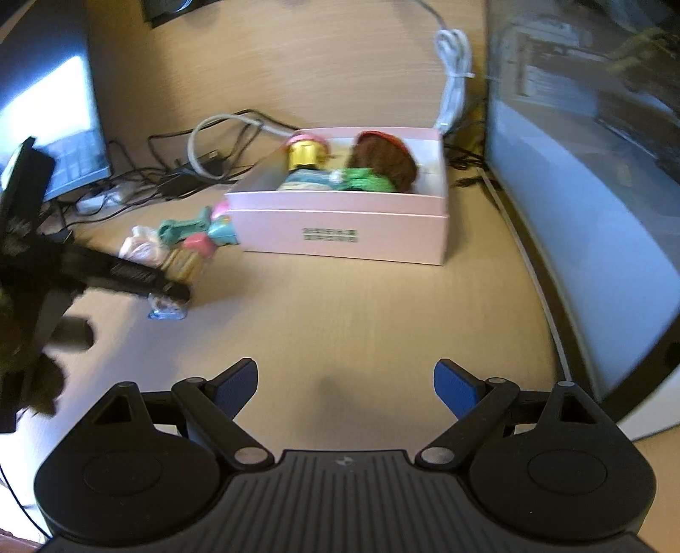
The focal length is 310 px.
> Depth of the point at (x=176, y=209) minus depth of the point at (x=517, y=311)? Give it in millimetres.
197
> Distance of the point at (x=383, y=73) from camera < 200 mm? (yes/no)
No.
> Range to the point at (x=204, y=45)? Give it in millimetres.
350
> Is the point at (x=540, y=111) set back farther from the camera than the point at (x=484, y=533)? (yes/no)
Yes.
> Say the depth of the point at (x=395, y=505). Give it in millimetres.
44
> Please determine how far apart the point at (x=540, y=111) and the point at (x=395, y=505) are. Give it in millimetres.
286
